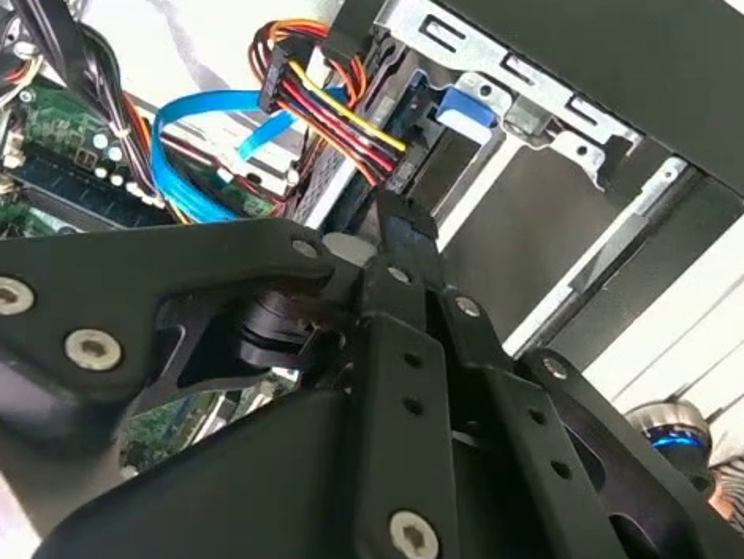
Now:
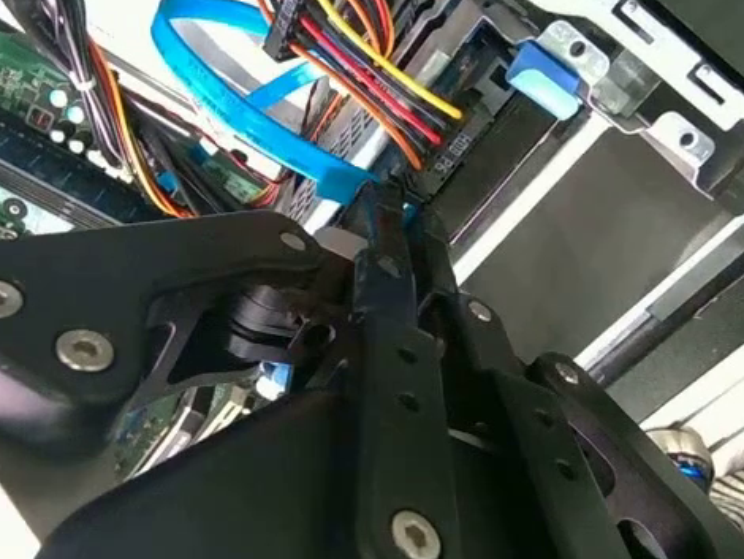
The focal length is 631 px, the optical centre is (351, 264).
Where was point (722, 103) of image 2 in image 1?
[596, 124]
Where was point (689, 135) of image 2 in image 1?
[583, 147]
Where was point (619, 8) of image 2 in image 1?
[505, 63]
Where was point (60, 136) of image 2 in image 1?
[103, 173]
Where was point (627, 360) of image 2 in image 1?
[557, 326]
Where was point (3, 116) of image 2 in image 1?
[56, 159]
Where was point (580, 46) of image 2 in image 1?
[487, 88]
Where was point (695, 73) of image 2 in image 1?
[571, 104]
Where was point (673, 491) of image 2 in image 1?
on the gripper
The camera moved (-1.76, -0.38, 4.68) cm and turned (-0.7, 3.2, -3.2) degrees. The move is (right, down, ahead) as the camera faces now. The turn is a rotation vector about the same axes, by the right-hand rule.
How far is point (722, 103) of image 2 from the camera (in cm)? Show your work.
In image 1: (596, 124)
Lens distortion: small
Without the rotation = (596, 124) rotated by (0.7, -3.2, 3.2) degrees = (564, 131)
Shift in x = 564 - 722 = -158 px
Pixels from centre = 564 - 351 = 213 px
Depth = (focal length * move right - pixels from centre * move ahead) / shift = (631 * (-1.76) - 213 * 4.68) / (-158) = (-1110.56 - 996.84) / (-158) = -2107.4 / (-158) = 13.3 cm
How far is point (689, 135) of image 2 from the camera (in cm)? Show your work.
In image 1: (583, 147)
Lens distortion: small
Without the rotation = (583, 147) rotated by (0.7, -3.2, 3.2) degrees = (550, 153)
Shift in x = 550 - 689 = -139 px
Pixels from centre = 550 - 351 = 199 px
Depth = (focal length * move right - pixels from centre * move ahead) / shift = (631 * (-1.76) - 199 * 4.68) / (-139) = (-1110.56 - 931.32) / (-139) = -2041.88 / (-139) = 14.7 cm
